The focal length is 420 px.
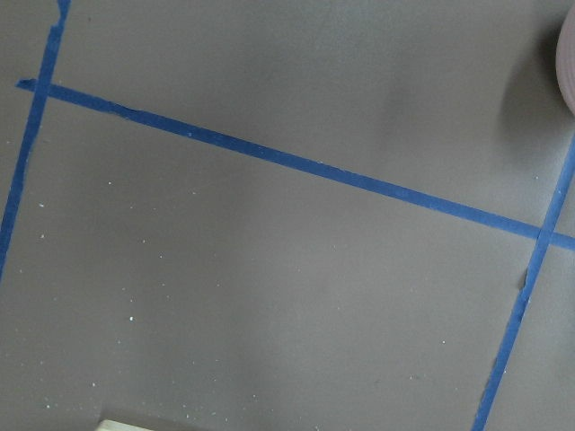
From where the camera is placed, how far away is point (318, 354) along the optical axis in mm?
331

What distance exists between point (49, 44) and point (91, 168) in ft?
0.31

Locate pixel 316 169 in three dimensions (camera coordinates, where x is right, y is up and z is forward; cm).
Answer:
(2.1, 3.4, 31.7)

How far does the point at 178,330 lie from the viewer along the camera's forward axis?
326mm

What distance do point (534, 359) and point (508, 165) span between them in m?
0.16

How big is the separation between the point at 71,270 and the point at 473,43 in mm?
351

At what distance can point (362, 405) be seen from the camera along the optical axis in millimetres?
336

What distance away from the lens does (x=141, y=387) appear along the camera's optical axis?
0.33 m

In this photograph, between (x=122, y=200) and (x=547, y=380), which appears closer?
(x=122, y=200)

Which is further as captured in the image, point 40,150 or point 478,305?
point 478,305

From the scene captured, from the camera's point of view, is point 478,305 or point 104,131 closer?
point 104,131

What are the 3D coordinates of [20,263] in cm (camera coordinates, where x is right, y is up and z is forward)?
(-20.5, -3.8, 31.7)

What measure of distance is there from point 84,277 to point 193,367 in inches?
4.33

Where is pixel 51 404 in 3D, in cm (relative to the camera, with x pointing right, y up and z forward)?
(-18.8, -15.1, 32.8)

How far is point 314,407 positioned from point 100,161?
0.838ft

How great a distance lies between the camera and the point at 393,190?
320 millimetres

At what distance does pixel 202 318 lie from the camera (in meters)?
0.33

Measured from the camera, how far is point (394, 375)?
334mm

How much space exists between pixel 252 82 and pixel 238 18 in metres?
0.05

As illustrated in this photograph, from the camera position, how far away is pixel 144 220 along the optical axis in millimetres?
316

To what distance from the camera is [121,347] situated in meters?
0.33
